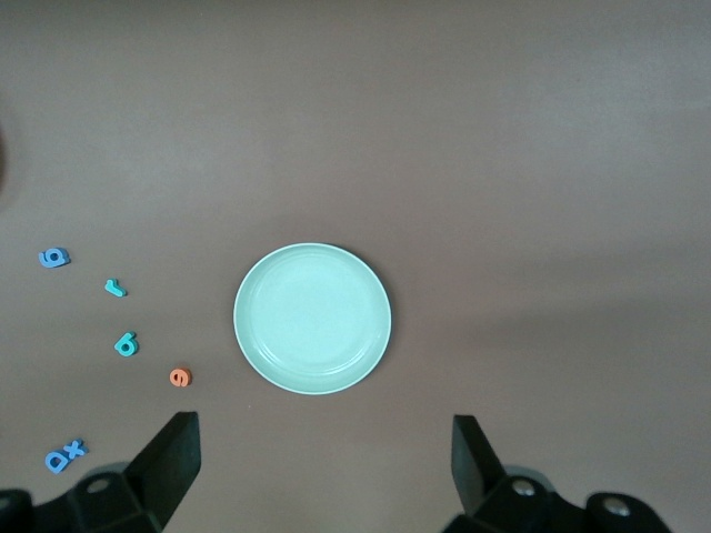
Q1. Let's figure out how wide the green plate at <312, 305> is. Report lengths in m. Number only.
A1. 0.198

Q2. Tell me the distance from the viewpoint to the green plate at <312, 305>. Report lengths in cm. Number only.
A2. 55.8

